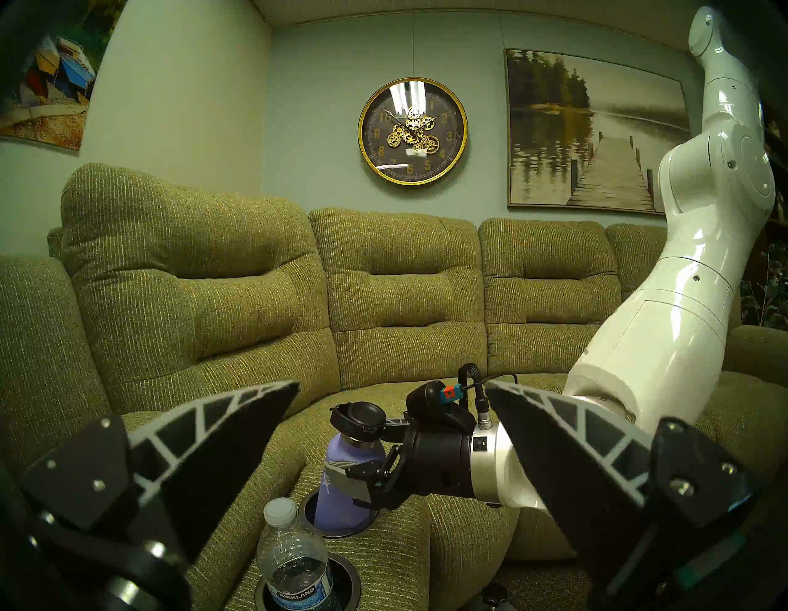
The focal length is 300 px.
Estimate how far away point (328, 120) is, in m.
1.68
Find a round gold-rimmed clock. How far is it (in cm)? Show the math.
Location: (414, 122)
Edge pixels: (358, 131), (467, 131)
Apparent size = 467 - 358 = 109 px
Actual size ≈ 59.8 cm
Distance from the camera = focal length · actual size / apparent size = 300 · 59.8 / 109 = 164.6 cm
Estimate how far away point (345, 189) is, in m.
1.72
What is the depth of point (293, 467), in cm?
43.4
